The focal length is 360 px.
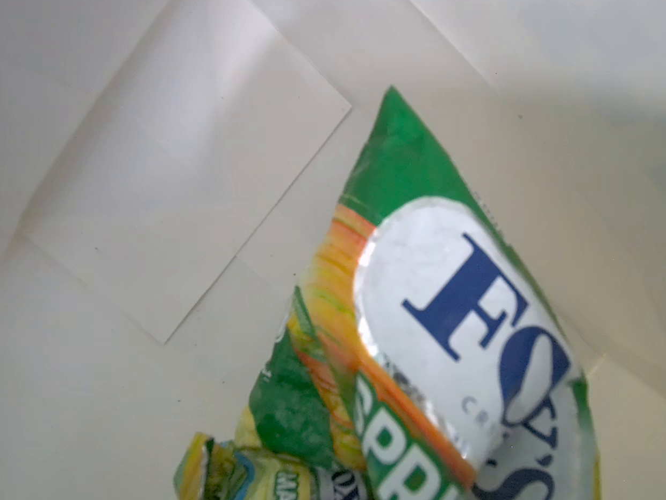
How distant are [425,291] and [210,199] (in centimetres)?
14.7

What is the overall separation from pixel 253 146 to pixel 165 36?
58 millimetres

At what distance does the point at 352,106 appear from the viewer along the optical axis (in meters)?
0.174

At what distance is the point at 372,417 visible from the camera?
6.6 cm

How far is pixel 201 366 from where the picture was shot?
0.657 feet

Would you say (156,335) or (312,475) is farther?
(156,335)

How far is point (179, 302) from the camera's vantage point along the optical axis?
19.7cm

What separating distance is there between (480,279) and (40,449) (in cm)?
25.9

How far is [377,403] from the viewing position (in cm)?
6.5

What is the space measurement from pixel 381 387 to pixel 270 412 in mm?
44

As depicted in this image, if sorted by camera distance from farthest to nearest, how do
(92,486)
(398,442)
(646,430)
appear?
(92,486) > (646,430) > (398,442)

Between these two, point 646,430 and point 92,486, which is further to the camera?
point 92,486

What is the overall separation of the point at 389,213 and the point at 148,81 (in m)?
0.163

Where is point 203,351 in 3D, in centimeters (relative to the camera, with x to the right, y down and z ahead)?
(-6.4, 4.9, 19.9)

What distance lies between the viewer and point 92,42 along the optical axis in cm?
18.8

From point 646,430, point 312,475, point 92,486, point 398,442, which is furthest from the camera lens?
point 92,486

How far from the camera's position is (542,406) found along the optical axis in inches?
2.68

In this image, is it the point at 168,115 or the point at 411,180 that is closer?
the point at 411,180

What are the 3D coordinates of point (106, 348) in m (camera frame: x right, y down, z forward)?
(-0.114, 0.048, 0.209)

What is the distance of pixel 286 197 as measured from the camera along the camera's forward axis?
0.605 feet

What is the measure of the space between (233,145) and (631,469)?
10.84 inches

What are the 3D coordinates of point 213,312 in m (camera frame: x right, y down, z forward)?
(-0.058, 0.030, 0.196)

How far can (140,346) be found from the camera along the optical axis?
20.6cm
